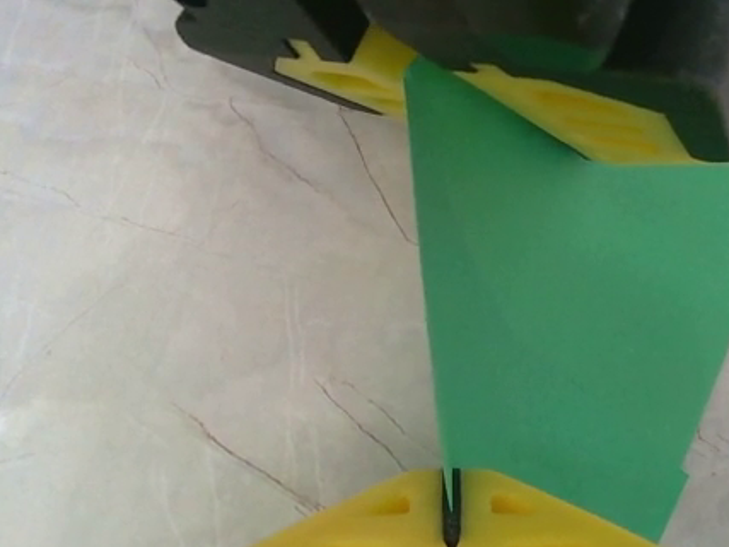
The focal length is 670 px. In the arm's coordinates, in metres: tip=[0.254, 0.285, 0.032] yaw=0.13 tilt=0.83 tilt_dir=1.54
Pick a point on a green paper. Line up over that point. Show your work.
Green paper: pixel (589, 286)
Going straight down, the gripper lands at: (428, 509)
Offset right in the picture ≈ 0.029 m
Offset up in the picture ≈ 0.039 m
Picture right, in the arm's axes = (cos(yaw), sin(yaw)) = (cos(0.13), sin(0.13)) = (0.992, 0.130)
Picture up, in the arm's axes = (-sin(yaw), cos(yaw)) = (-0.130, 0.992)
Move = offset right × picture right + offset up × picture up = 0.029 × (0.992, 0.130) + 0.039 × (-0.130, 0.992) = (0.024, 0.042) m
Goal = tip + move = (0.254, 0.285) + (0.024, 0.042) = (0.278, 0.327) m
Length of the move = √(0.024² + 0.042²) = 0.048 m
Already lined up (within 0.02 m)? 0.048 ≥ 0.02, so no
